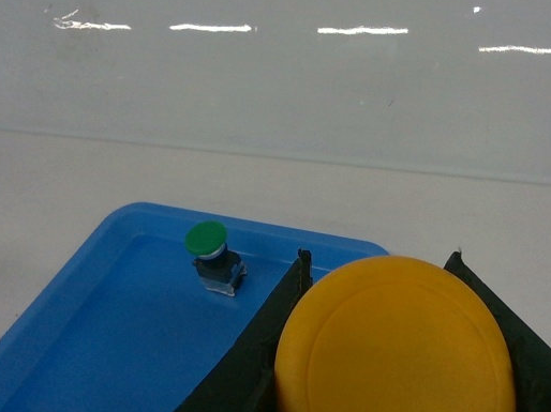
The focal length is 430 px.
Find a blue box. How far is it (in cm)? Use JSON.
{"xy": [97, 336], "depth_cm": 40.6}
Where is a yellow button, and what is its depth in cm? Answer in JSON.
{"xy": [396, 347], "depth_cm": 6.7}
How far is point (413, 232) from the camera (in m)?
0.47
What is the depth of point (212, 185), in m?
0.55
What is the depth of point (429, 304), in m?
0.07
